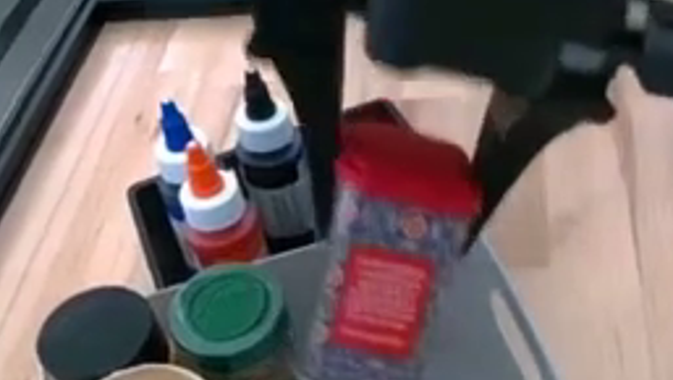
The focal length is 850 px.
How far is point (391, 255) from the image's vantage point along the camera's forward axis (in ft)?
0.920

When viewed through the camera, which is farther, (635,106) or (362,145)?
(635,106)

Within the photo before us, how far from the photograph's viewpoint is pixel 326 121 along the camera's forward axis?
0.917 feet

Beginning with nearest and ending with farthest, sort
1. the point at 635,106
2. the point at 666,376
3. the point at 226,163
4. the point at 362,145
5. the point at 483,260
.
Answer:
the point at 362,145 < the point at 483,260 < the point at 666,376 < the point at 226,163 < the point at 635,106

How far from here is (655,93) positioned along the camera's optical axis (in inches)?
10.05

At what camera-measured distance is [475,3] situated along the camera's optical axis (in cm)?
20.2

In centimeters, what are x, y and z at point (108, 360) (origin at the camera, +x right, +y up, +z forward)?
(-8.0, -6.1, 30.0)

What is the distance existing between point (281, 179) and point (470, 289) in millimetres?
114

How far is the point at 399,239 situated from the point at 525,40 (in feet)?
0.305

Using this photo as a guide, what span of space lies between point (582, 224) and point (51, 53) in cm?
40.9

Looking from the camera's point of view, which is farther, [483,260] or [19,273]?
[19,273]

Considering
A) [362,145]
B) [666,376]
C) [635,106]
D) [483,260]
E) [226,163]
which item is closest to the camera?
[362,145]

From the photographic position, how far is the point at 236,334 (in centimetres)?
31.0

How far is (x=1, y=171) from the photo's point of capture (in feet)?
1.831

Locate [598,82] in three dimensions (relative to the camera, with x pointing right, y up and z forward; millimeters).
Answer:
(78, 32, 254)

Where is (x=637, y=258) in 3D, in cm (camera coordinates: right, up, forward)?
(16.2, -3.6, 44.5)

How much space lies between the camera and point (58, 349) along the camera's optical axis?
30.7cm

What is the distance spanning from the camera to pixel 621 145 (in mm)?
511

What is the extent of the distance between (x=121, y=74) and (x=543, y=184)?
328mm

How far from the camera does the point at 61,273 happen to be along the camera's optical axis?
0.503m

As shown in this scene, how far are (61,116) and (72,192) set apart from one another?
86mm

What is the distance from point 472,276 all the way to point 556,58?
18.1 cm
